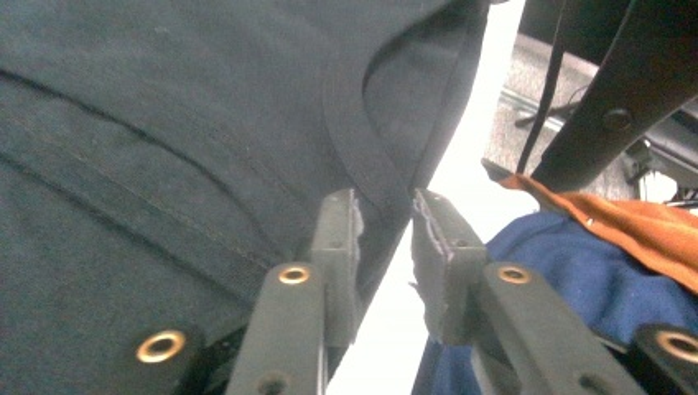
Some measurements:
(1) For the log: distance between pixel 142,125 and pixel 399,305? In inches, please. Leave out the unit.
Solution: 4.1
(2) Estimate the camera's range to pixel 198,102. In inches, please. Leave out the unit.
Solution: 5.4
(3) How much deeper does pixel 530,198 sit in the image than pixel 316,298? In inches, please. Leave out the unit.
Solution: 10.1
